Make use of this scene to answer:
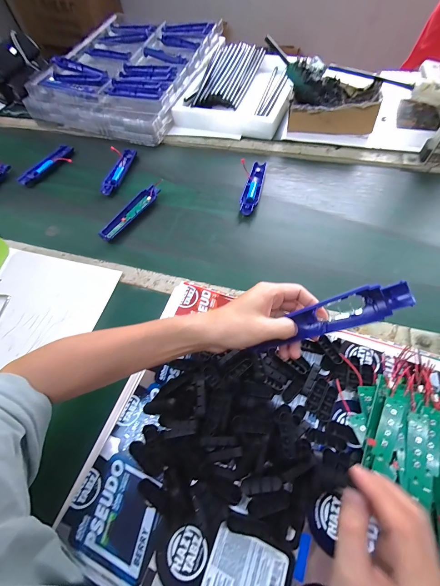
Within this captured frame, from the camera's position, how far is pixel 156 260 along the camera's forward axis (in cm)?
52.9

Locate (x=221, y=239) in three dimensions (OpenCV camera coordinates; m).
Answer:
(0.002, -0.112, 0.530)

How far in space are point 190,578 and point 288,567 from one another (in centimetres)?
10.6

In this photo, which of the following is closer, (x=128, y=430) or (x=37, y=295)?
(x=128, y=430)

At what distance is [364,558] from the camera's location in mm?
195

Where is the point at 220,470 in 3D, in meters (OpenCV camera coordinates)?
(0.001, 0.213, 0.304)

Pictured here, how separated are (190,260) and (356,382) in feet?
1.181

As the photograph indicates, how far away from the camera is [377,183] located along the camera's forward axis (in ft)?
1.865

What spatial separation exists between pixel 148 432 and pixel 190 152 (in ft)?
2.154

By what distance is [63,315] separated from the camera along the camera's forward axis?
45.1cm

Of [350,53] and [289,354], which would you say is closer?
[289,354]

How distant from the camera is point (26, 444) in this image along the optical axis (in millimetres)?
270

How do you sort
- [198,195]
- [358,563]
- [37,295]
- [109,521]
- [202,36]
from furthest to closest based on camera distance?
[202,36] > [198,195] > [37,295] > [109,521] > [358,563]

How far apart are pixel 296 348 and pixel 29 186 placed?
73.7cm

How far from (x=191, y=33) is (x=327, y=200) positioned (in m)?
0.819

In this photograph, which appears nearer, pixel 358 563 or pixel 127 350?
pixel 358 563

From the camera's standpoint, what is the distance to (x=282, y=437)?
11.94 inches

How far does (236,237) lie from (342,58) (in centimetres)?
195.1

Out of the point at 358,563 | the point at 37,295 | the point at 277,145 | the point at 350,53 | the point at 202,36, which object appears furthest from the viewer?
the point at 350,53

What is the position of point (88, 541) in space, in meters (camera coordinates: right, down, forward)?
(-0.150, 0.283, 0.290)

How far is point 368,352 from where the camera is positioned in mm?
372

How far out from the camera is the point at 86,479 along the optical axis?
32.2 cm

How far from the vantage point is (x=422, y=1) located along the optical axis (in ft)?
4.393
